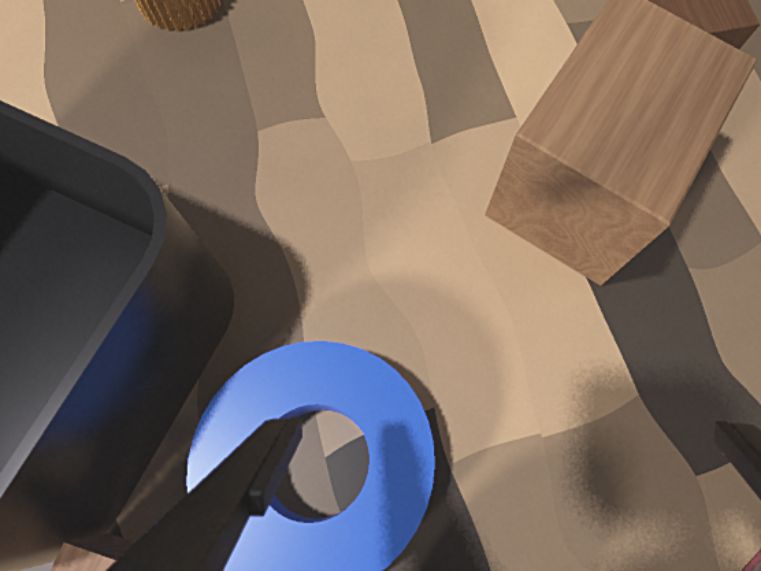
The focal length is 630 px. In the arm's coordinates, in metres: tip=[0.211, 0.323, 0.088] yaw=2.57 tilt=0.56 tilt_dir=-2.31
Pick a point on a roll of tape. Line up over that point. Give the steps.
Roll of tape: pixel (389, 441)
Going straight down, the gripper lands at: (459, 446)
Offset right in the picture: about -0.022 m
Offset up in the picture: about 0.000 m
Picture right, in the arm's axes = (cos(yaw), sin(yaw)) = (cos(2.57), sin(2.57)) = (-0.841, 0.541)
Picture up, in the arm's axes = (-sin(yaw), cos(yaw)) = (-0.541, -0.841)
Move = offset right * picture right + offset up * picture up = -0.022 * (-0.841, 0.541) + 0.000 * (-0.541, -0.841) = (0.019, -0.012) m
Target = tip + move = (0.211, 0.323) + (0.019, -0.012) = (0.230, 0.311) m
Length of the move = sqrt(0.019^2 + (-0.012)^2) = 0.022 m
Lined up before moving (within 0.02 m)? 0.022 >= 0.02, so no
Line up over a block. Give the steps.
Block: pixel (617, 136)
Going straight down, the gripper lands at: (459, 446)
Offset right in the picture: about 0.039 m
Offset up in the picture: about 0.081 m
Picture right, in the arm's axes = (cos(yaw), sin(yaw)) = (cos(2.57), sin(2.57)) = (-0.841, 0.541)
Picture up, in the arm's axes = (-sin(yaw), cos(yaw)) = (-0.541, -0.841)
Move = offset right * picture right + offset up * picture up = 0.039 * (-0.841, 0.541) + 0.081 * (-0.541, -0.841) = (-0.077, -0.047) m
Target = tip + move = (0.211, 0.323) + (-0.077, -0.047) = (0.134, 0.276) m
Length of the move = sqrt((-0.077)^2 + (-0.047)^2) = 0.090 m
Lined up before moving (within 0.02 m)? 0.090 >= 0.02, so no
